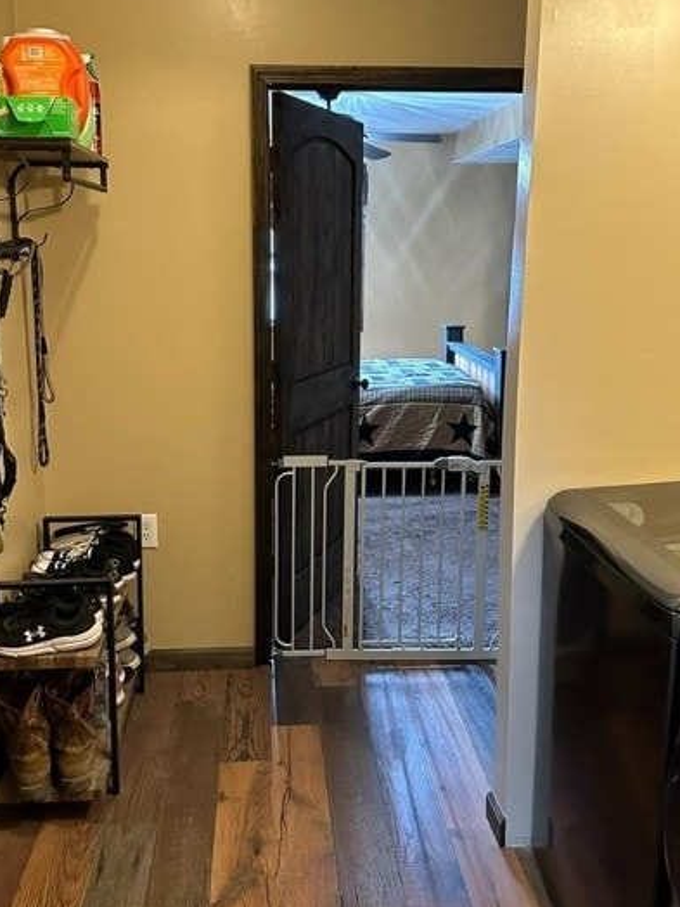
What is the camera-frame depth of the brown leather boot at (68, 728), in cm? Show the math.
Opposite edges: (64, 676), (79, 795)
True span across the view ≈ 30.3 cm
Span in the image = sqrt((79 - 64)^2 + (795 - 676)^2) = 120 px
Focal length ≈ 870 px
Distance from the camera = focal length * true span / span in the image = 870 * 30.3 / 120 = 219.7 cm
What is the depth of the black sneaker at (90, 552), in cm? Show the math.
Opposite edges: (40, 555), (142, 548)
True span across the view ≈ 32.1 cm
Span in the image = sqrt((142 - 40)^2 + (555 - 548)^2) = 102 px
Distance from the camera = focal length * true span / span in the image = 870 * 32.1 / 102 = 273.8 cm
